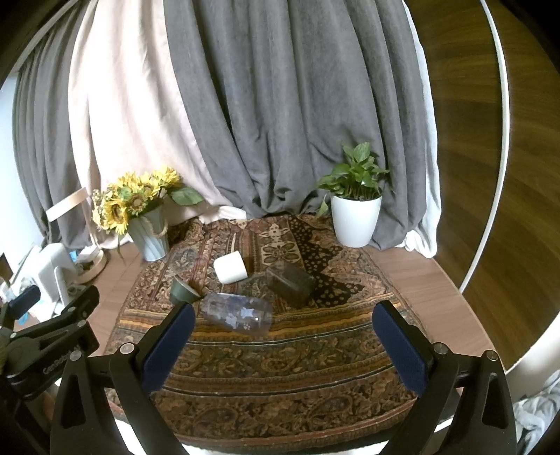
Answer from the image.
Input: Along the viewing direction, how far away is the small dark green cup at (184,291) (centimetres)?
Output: 40.4
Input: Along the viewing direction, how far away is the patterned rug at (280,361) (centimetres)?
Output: 31.9
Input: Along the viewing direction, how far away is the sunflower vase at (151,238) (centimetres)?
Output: 54.9
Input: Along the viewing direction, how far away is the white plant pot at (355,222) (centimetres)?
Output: 52.9
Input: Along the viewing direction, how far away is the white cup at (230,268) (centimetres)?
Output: 46.6
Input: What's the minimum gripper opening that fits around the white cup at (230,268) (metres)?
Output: 0.069
